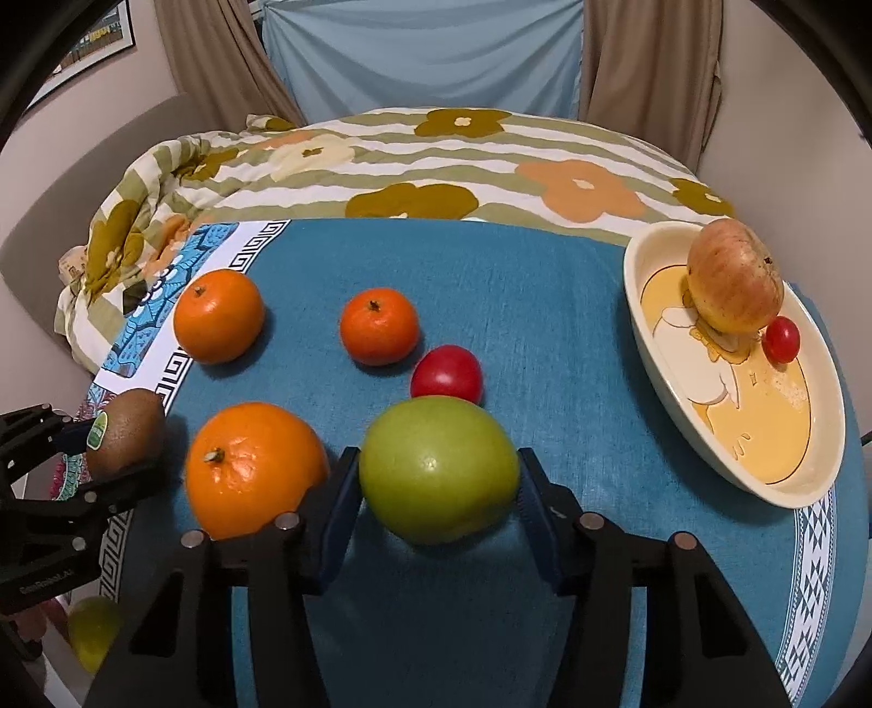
Of the two, the big orange and the mandarin, which one is farther back? the mandarin
Of the two, the red tomato and the desk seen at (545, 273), which one is farther back? the desk
Of the two, the green apple and the cream bowl, which one is farther back? the cream bowl
Hey, how wide's the mandarin? roughly 0.038 meters
